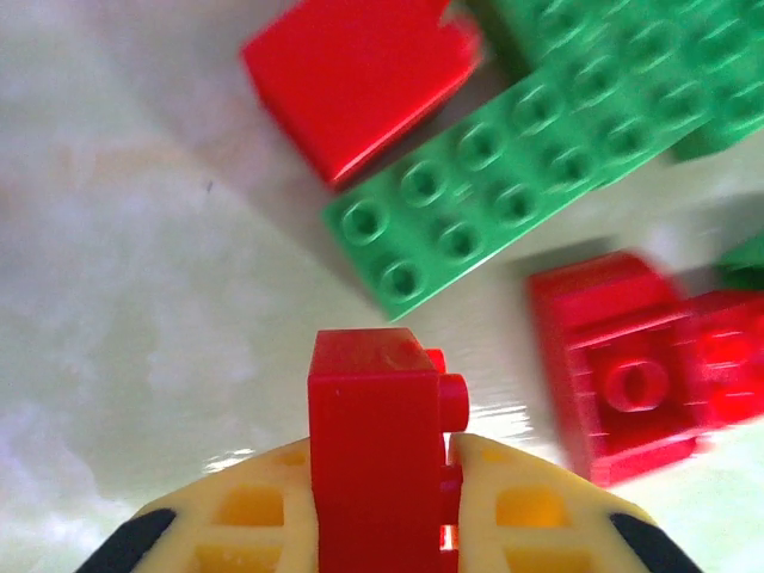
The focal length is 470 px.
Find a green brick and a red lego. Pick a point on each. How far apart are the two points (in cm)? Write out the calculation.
Green brick: pixel (414, 227), depth ≈ 10.9 cm
Red lego: pixel (383, 406), depth ≈ 6.6 cm
Gap across the image ≈ 3.1 cm
Depth gap = 10.9 - 6.6 = 4.3 cm
Total distance = √(gap across the image² + depth gap²) = √(3.1² + 4.3²) = 5.3 cm
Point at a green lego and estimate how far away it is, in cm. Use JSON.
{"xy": [741, 267], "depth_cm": 13.3}
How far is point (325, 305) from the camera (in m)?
0.13
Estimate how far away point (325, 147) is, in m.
0.10
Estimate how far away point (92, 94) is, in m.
0.12
